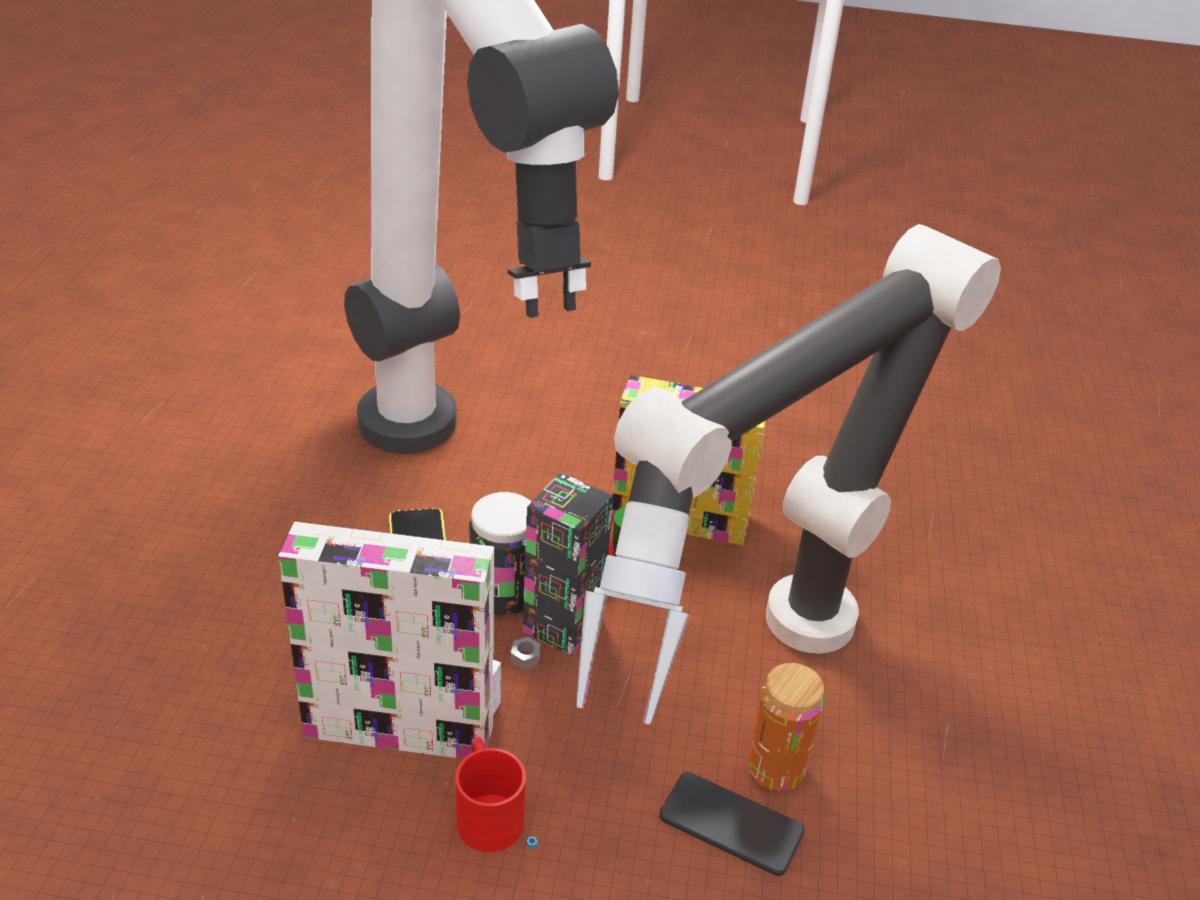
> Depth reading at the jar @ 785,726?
approximately 1.30 metres
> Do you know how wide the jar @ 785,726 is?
approximately 0.06 metres
